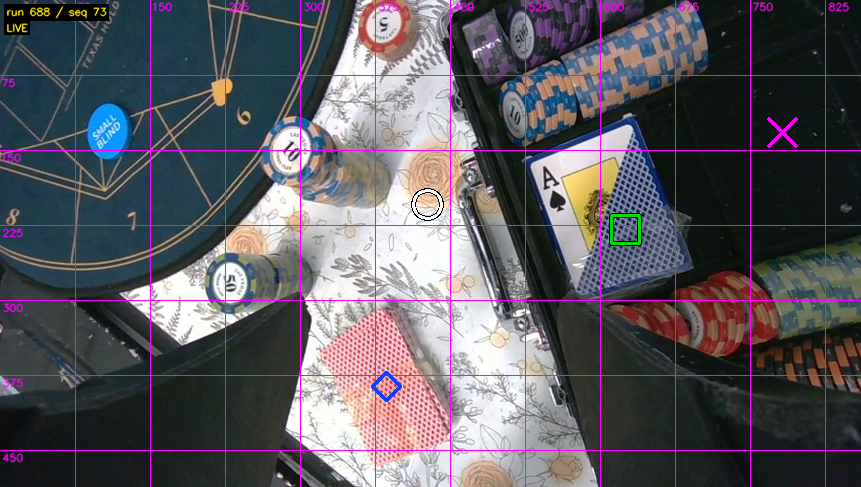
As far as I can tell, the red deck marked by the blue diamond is 29.9 centimetres from the camera.
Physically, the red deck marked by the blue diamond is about 9.5 centimetres in length.
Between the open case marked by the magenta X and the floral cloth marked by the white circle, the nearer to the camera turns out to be the open case.
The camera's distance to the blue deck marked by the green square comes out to 24.6 centimetres.
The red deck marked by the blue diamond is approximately 6.6 centimetres in width.
